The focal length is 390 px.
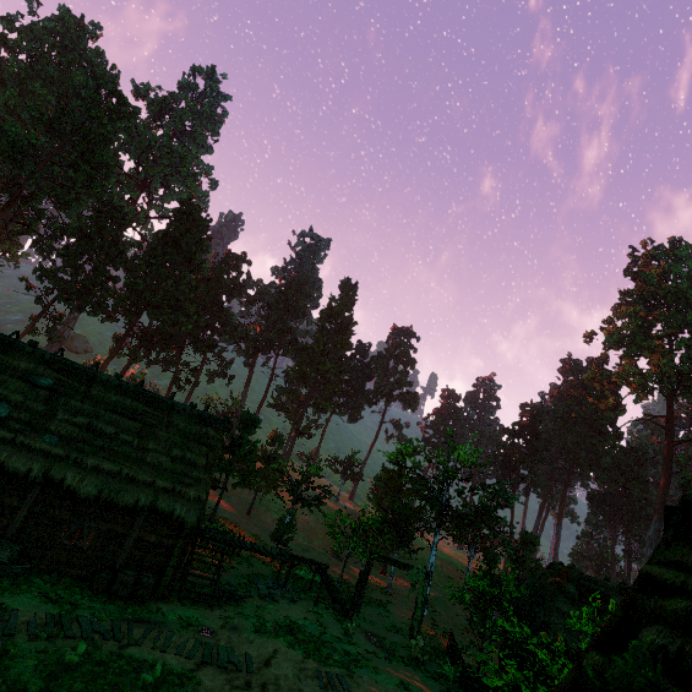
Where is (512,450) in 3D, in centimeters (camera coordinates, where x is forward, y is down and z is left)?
(5456, 1444, -2310)

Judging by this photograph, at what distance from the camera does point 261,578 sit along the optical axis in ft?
72.6

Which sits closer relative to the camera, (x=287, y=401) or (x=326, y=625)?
(x=326, y=625)

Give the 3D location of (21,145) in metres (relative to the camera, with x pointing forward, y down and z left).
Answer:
(33.77, -17.39, 28.10)

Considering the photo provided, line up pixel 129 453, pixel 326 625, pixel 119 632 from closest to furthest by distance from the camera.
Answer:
pixel 119 632 < pixel 129 453 < pixel 326 625

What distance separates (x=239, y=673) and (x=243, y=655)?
126 cm

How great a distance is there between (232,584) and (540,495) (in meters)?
60.6

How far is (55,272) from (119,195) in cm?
1569

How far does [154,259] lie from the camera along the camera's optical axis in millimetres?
41640

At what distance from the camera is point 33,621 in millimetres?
11583

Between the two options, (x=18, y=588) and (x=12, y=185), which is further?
(x=12, y=185)

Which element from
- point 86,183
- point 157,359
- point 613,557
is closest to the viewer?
point 86,183

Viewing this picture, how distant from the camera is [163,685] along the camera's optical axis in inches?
425

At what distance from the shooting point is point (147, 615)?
14540 millimetres

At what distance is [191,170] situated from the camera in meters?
64.3

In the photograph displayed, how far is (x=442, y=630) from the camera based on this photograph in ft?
92.7

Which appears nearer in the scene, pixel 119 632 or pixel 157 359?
pixel 119 632

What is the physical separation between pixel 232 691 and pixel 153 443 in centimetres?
1069

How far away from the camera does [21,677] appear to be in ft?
30.8

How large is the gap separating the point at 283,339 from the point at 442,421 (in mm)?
30023

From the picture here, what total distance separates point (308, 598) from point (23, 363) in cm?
1884

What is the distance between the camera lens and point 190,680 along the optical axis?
449 inches

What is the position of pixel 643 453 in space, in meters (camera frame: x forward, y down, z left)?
(57.90, 15.89, -43.89)
